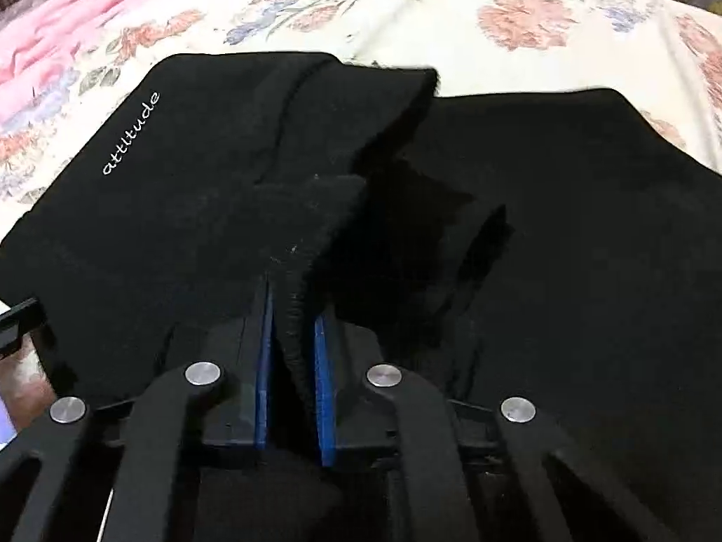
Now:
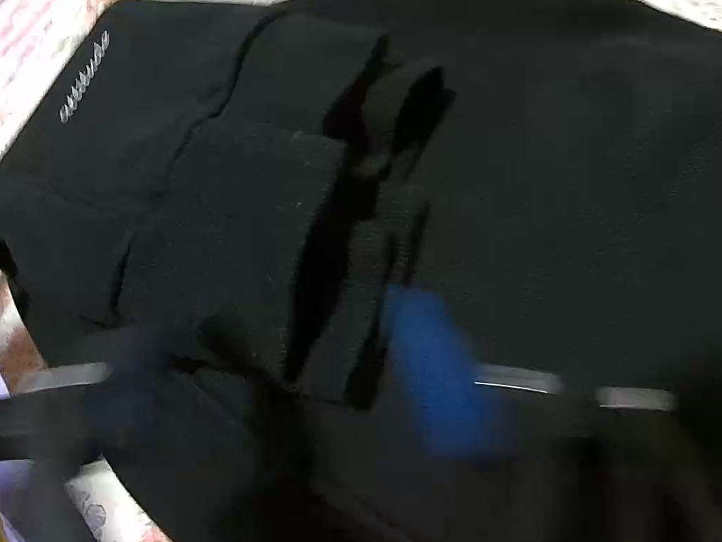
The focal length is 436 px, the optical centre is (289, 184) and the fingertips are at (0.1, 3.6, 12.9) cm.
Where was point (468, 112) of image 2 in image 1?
[525, 251]
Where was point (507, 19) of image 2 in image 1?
[564, 156]
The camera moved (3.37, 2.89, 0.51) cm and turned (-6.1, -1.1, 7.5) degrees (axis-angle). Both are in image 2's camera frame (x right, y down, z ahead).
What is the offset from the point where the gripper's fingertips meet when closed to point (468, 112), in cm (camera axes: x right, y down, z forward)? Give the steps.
Same point in image 1: (525, 251)
Lens distortion: too large to triangulate
Depth by eye ≈ 16.3 cm
Right of the camera ≈ 7.2 cm
Down from the camera ≈ -2.9 cm
Offset = (right, down, depth) − fingertips = (7.2, -2.9, 16.3) − (0.1, 3.6, 12.9) = (7.1, -6.5, 3.4) cm
If I closed now, would that point be between the fingertips? no
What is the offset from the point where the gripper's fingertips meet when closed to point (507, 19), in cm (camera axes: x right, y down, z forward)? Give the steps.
Same point in image 1: (564, 156)
Lens distortion: too large to triangulate
Depth by eye ≈ 17.9 cm
Right of the camera ≈ 10.4 cm
Down from the camera ≈ -7.9 cm
Offset = (right, down, depth) − fingertips = (10.4, -7.9, 17.9) − (0.1, 3.6, 12.9) = (10.3, -11.5, 5.0) cm
If I closed now, would that point be between the fingertips? no
